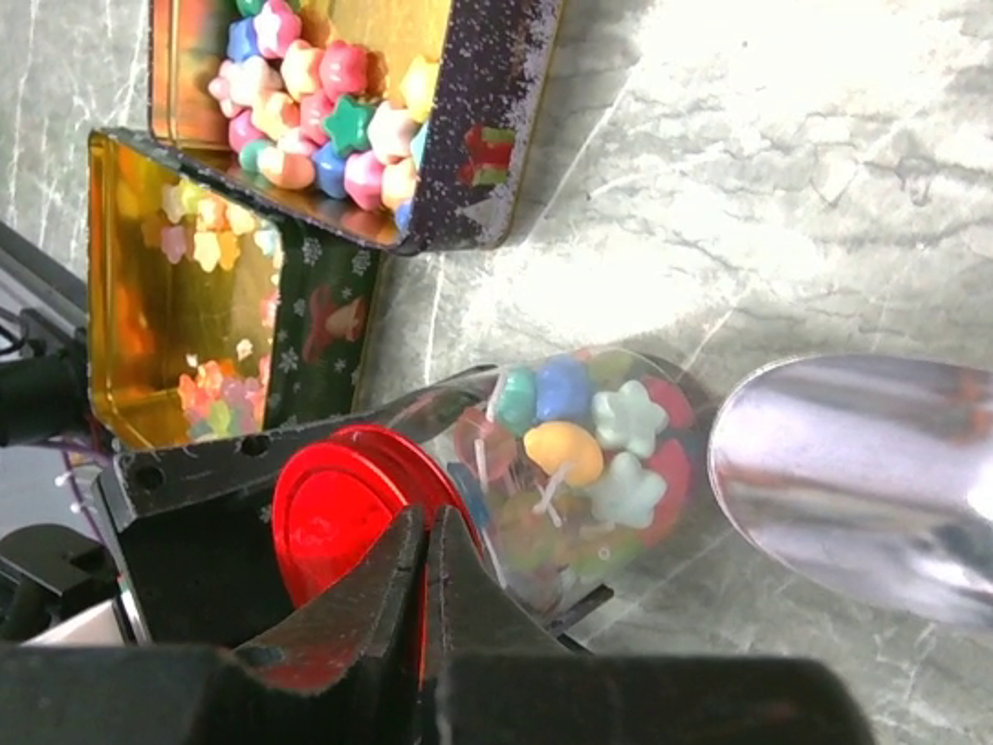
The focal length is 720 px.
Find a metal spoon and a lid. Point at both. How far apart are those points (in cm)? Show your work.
Metal spoon: pixel (878, 487), depth ≈ 15.7 cm
Lid: pixel (339, 513), depth ≈ 17.0 cm
Difference across the image ≈ 12.0 cm
Depth difference = 17.0 - 15.7 = 1.3 cm
Total distance = sqrt(difference across the image^2 + depth difference^2) = sqrt(12.0^2 + 1.3^2) = 12.1 cm
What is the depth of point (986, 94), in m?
0.17
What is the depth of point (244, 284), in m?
0.39
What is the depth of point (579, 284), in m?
0.26
